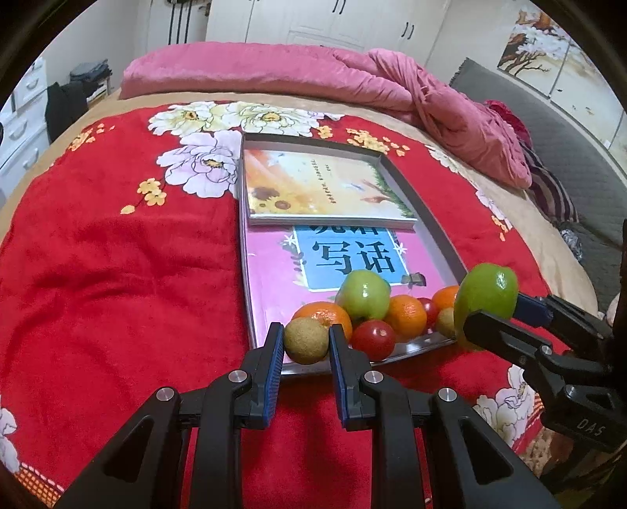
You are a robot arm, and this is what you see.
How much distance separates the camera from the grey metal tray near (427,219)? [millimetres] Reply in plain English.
The z-distance from the camera to the grey metal tray near (427,219) is 277 millimetres.
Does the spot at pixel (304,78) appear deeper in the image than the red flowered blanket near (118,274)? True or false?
true
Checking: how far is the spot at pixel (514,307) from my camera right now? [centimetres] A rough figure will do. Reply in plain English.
The camera is separated from the spot at pixel (514,307) by 10 centimetres.
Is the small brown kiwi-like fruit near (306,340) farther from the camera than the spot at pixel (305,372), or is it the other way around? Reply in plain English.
In this photo, of the small brown kiwi-like fruit near (306,340) and the spot at pixel (305,372), the more distant one is the spot at pixel (305,372).
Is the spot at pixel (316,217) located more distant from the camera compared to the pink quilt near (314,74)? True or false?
false
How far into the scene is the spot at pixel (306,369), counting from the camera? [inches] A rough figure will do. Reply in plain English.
The distance from the camera to the spot at pixel (306,369) is 5 inches.
